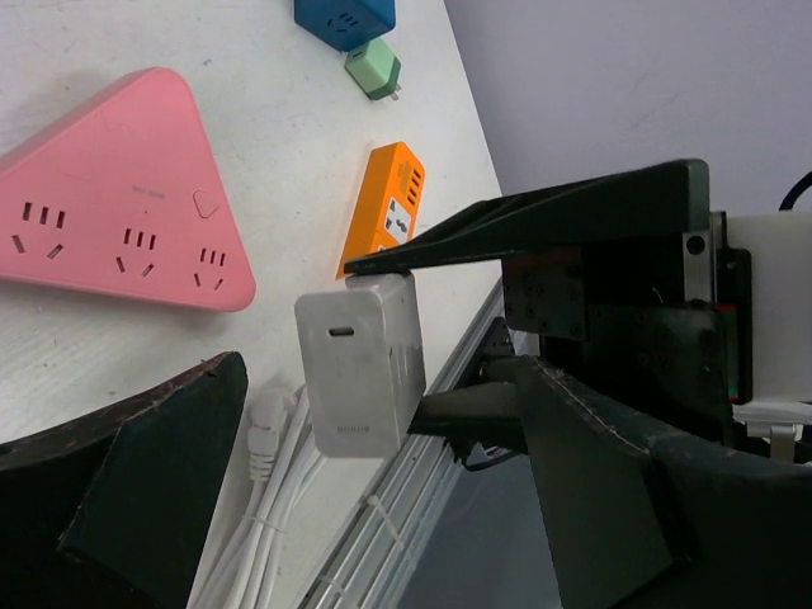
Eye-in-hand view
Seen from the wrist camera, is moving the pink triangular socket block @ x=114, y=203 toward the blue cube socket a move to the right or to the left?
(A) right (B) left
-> (A) right
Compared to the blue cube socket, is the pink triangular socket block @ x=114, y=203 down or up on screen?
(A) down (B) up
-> (A) down
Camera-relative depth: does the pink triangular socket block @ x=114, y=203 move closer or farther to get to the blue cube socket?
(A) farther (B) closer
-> (A) farther
